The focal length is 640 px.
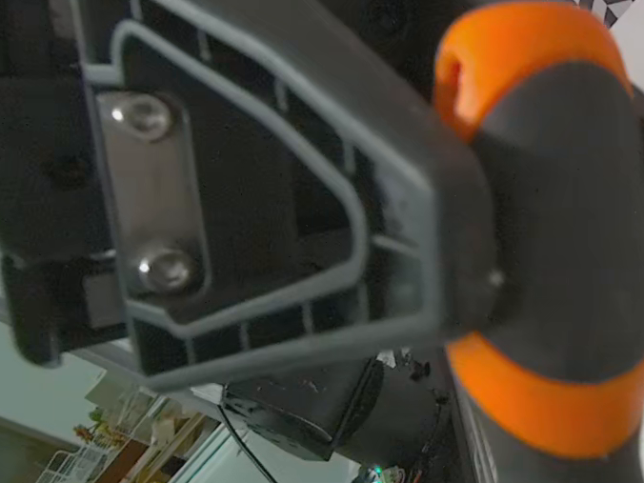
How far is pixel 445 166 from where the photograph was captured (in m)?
0.06

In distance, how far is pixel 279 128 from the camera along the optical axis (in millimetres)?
82

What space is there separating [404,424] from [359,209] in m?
0.39

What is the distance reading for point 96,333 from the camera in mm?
134

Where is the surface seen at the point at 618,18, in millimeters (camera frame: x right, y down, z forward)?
(269, -198, 546)

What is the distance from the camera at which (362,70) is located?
7.2cm

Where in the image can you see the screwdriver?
(570, 231)

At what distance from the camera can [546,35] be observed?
0.06 metres

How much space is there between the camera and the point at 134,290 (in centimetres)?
11.0

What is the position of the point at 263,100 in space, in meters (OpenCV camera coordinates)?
(-0.006, -0.016, 0.084)

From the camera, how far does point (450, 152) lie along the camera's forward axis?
0.201ft

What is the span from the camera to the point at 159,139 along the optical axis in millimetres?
105
